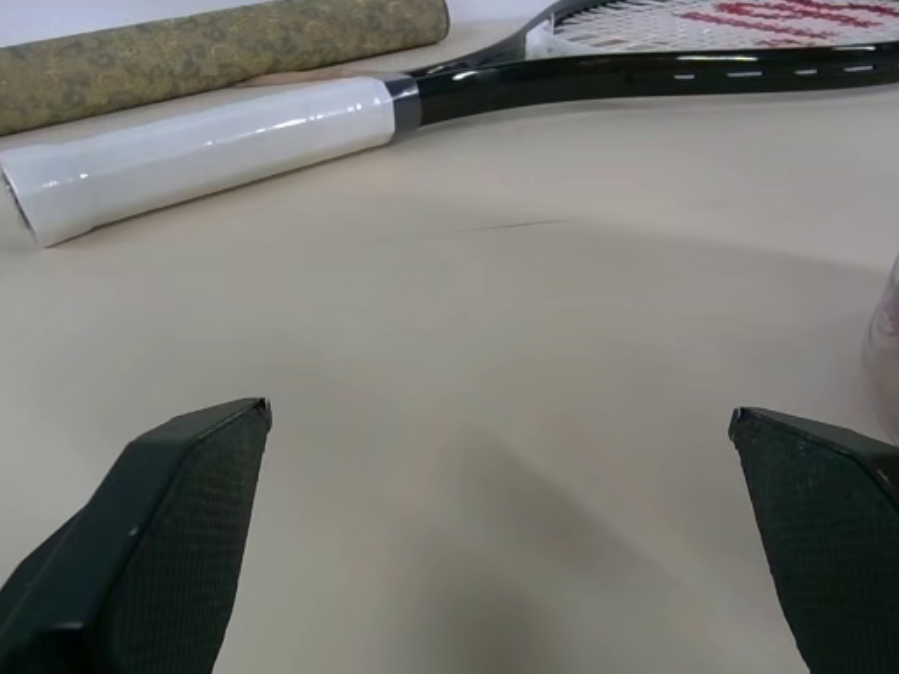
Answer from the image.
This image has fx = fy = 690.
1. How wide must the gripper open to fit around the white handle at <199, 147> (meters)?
Approx. 0.031 m.
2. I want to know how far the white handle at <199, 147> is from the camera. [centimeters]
Approx. 26.1 cm.
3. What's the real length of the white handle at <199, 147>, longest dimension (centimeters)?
Approx. 16.1 cm.
